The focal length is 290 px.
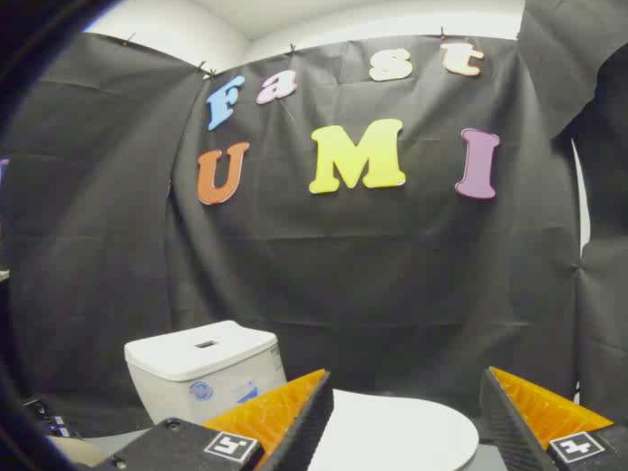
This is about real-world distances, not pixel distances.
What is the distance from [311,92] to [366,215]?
712 millimetres

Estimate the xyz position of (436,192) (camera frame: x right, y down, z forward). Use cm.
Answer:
(41.4, -17.9, 94.2)

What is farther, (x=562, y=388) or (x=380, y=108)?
(x=380, y=108)

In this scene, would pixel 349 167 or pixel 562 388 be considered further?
pixel 349 167

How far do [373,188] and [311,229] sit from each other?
0.949 feet

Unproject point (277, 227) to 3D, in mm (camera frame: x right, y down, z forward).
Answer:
(-148, -36, 1173)

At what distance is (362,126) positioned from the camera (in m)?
1.09

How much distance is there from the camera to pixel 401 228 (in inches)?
38.64

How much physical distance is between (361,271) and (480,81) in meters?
1.02

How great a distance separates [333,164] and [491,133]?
24.44 inches

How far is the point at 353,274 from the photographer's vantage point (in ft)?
3.39

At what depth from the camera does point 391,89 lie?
106.8 cm

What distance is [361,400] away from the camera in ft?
1.93

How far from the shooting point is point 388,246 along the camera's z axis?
0.99 meters

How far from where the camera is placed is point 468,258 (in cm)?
88.1

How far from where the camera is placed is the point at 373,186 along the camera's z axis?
103.2 centimetres
